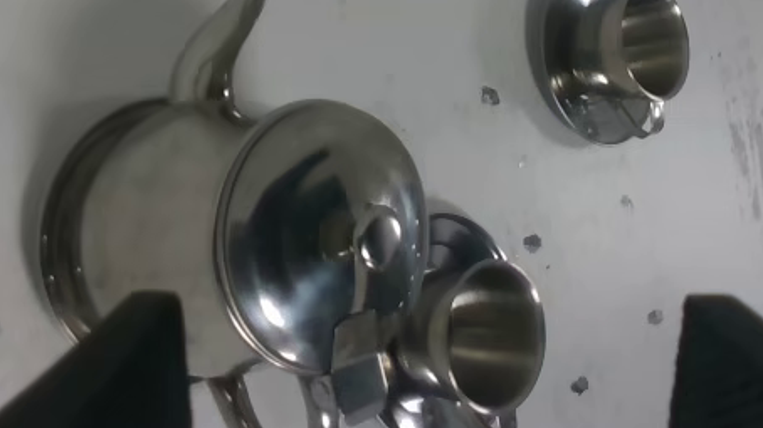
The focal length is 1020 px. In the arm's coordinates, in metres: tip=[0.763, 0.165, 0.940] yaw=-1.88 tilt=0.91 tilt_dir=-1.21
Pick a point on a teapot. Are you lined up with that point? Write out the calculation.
Teapot: at (241, 234)
Going straight down, the gripper lands: left of the image
Offset right in the image ≈ 0.063 m
Offset up in the image ≈ 0.006 m
Image right, in the arm's axes = (cos(yaw), sin(yaw)) = (cos(-1.88), sin(-1.88)) = (-0.304, -0.953)
Image up, in the arm's axes = (-sin(yaw), cos(yaw)) = (0.953, -0.304)
Move = offset right * image right + offset up * image up = 0.063 * (-0.304, -0.953) + 0.006 * (0.953, -0.304) = (-0.013, -0.062) m
Goal = tip + move = (0.763, 0.165) + (-0.013, -0.062) = (0.750, 0.103) m
Distance to move = sqrt((-0.013)^2 + (-0.062)^2) = 0.063 m
Lined up (within 0.02 m)? 0.063 >= 0.02, so no
